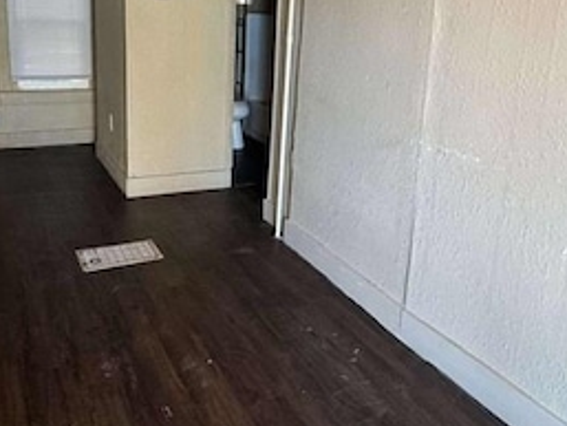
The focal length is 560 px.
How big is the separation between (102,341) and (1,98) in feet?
11.1

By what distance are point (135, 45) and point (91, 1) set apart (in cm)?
148

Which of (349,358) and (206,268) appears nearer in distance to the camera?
(349,358)

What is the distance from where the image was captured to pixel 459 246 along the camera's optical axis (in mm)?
2164

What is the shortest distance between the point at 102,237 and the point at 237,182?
1449 mm

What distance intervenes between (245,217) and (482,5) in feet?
7.54

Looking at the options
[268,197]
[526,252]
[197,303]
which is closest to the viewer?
[526,252]

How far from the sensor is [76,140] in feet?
17.4

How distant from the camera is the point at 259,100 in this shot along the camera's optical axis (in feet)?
17.7

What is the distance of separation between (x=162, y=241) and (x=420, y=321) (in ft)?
5.43

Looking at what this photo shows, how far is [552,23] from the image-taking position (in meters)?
1.67

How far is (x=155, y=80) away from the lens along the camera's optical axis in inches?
153

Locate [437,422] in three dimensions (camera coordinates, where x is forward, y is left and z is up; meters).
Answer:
(2.07, -0.55, -0.72)

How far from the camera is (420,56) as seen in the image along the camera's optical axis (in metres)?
2.20

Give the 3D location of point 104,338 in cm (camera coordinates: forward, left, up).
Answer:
(245, 75, -50)

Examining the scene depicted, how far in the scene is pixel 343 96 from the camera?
2750 millimetres

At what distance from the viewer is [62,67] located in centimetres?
500

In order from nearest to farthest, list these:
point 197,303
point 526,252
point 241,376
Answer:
point 526,252, point 241,376, point 197,303

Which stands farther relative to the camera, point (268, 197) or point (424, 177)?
point (268, 197)

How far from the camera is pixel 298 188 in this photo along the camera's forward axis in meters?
3.27

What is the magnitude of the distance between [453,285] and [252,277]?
1158 mm

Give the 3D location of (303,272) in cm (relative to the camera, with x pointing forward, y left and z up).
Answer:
(312, -11, -30)

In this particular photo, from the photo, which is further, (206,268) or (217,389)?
(206,268)
